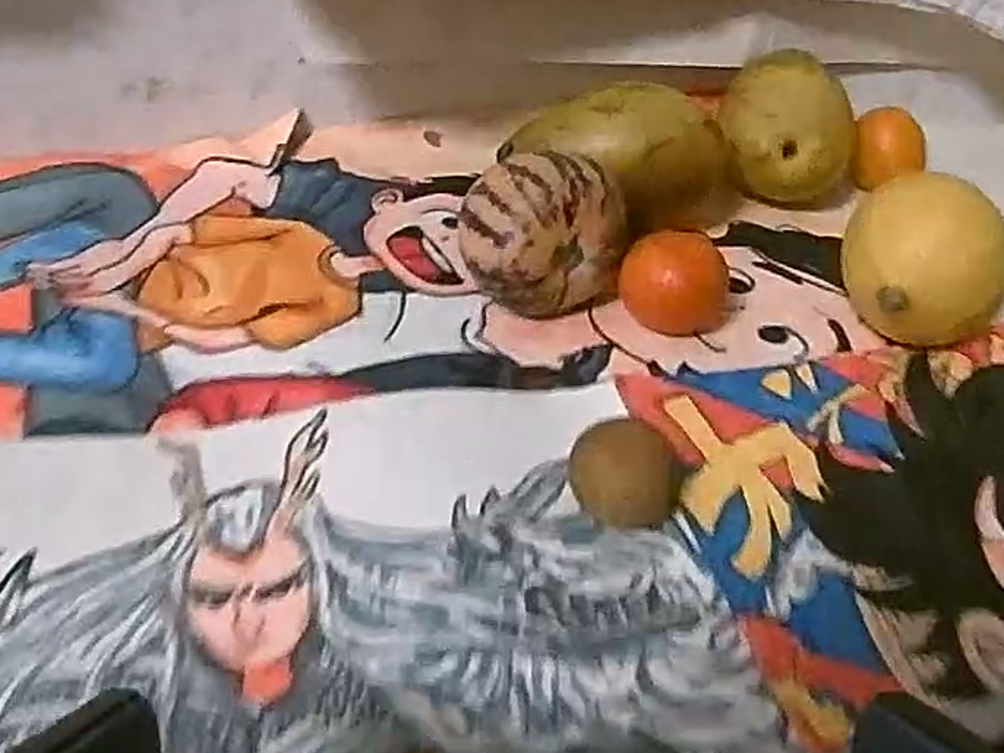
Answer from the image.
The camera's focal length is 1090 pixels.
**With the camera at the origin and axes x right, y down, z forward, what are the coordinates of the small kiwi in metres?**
(0.028, 0.008, 0.261)

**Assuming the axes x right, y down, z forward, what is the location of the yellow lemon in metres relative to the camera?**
(0.127, -0.055, 0.308)

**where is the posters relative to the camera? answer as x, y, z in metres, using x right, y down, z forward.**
(-0.076, 0.010, 0.265)

